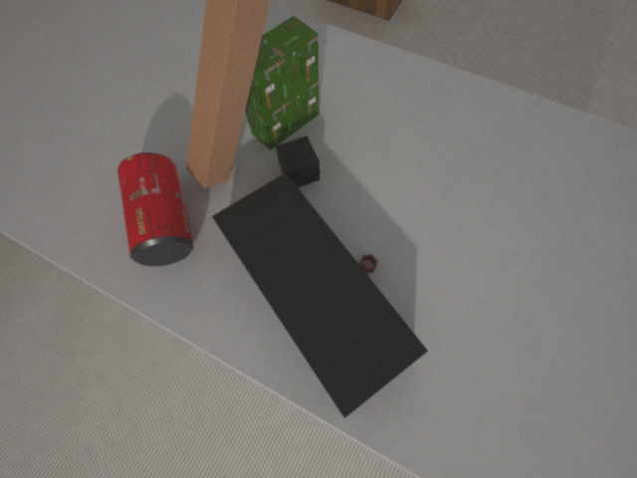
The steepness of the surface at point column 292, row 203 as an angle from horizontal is 0°.
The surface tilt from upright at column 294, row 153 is 90°.
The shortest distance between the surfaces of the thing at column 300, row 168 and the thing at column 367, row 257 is 0.121 m.
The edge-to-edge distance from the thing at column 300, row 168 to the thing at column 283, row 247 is 0.011 m.
